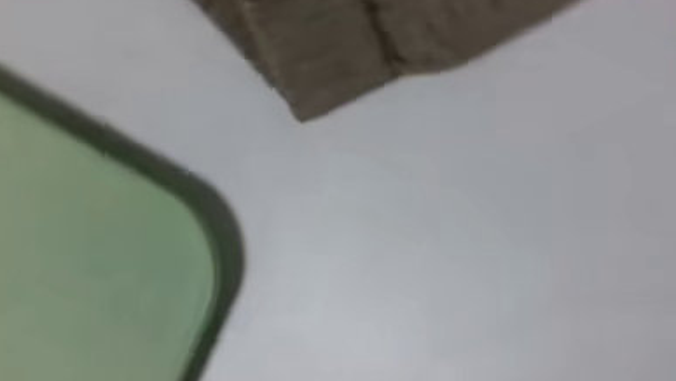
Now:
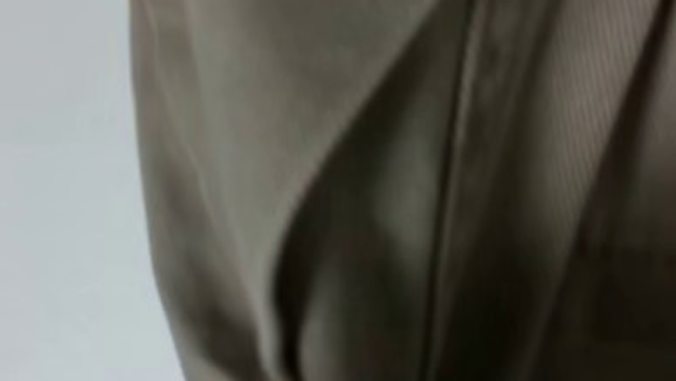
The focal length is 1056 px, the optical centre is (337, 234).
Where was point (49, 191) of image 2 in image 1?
out of view
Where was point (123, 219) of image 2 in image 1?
out of view
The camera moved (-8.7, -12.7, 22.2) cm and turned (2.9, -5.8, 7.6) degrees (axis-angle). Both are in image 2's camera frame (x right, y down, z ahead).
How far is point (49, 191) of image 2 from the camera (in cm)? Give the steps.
Match in image 1: out of view, so can't triangulate
Depth ≈ 23.7 cm
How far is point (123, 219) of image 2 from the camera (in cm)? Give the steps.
Match in image 1: out of view, so can't triangulate
Depth ≈ 23.0 cm
